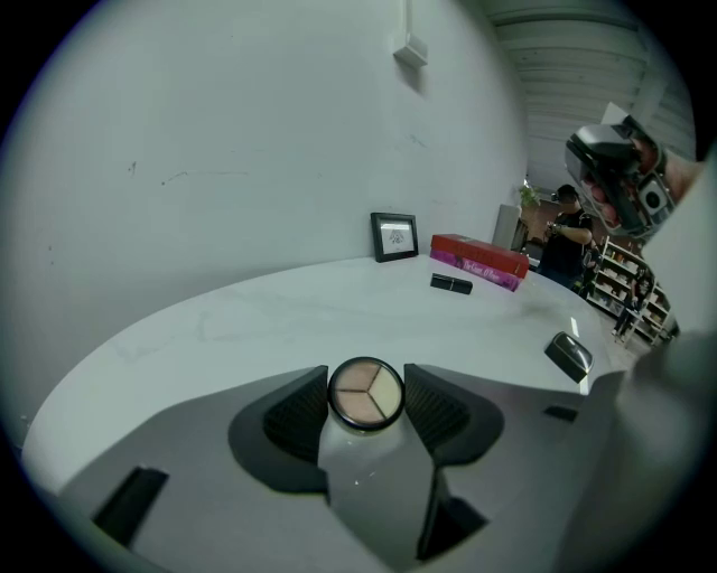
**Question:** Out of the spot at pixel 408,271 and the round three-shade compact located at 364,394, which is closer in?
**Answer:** the round three-shade compact located at 364,394

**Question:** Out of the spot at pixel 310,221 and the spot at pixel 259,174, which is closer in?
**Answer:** the spot at pixel 259,174

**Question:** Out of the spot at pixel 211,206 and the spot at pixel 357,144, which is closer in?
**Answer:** the spot at pixel 211,206

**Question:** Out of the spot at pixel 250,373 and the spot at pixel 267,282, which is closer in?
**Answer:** the spot at pixel 250,373

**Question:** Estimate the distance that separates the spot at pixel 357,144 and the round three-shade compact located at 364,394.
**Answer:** roughly 406 mm

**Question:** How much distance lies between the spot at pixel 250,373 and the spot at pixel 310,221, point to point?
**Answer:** roughly 274 mm

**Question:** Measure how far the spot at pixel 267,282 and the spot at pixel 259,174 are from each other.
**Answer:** roughly 182 mm

